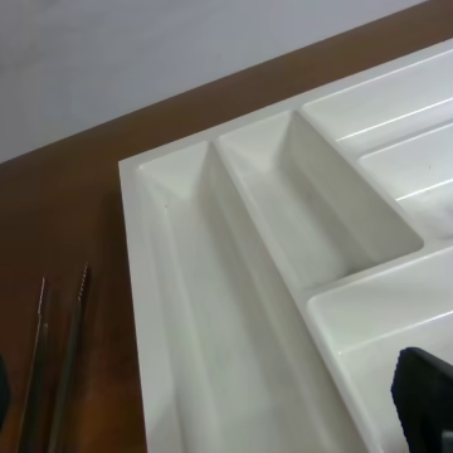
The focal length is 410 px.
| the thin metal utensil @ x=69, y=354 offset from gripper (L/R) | 10 centimeters to the left |
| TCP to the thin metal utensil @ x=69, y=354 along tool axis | 16 centimeters |
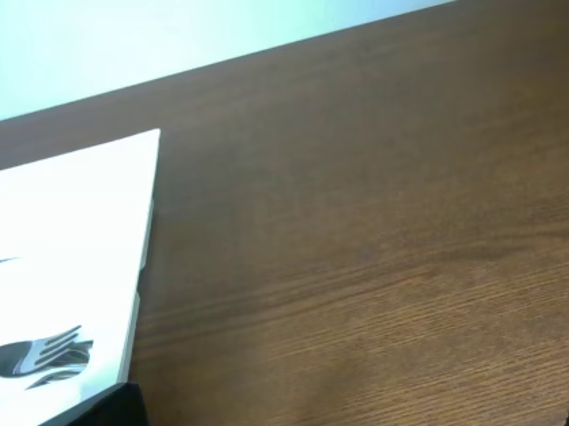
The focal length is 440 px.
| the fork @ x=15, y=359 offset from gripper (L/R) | 22 centimeters to the left |
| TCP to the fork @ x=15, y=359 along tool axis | 15 centimeters |
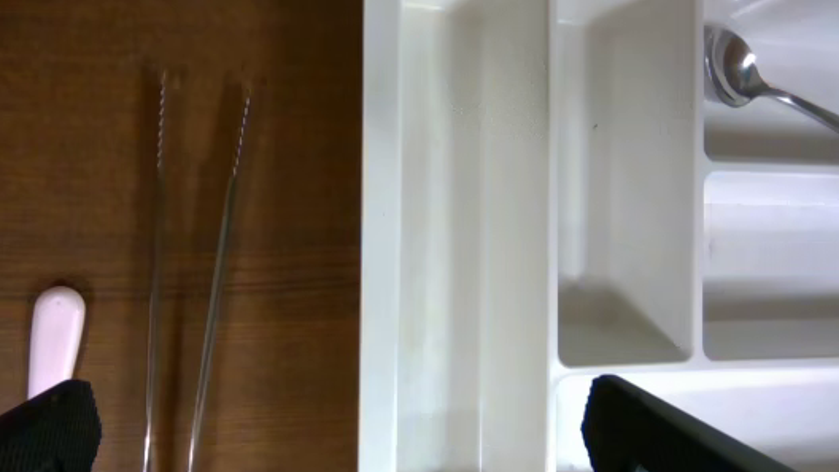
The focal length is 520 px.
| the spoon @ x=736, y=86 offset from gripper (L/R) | 23 centimeters to the right |
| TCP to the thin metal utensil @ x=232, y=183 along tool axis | 17 centimeters |
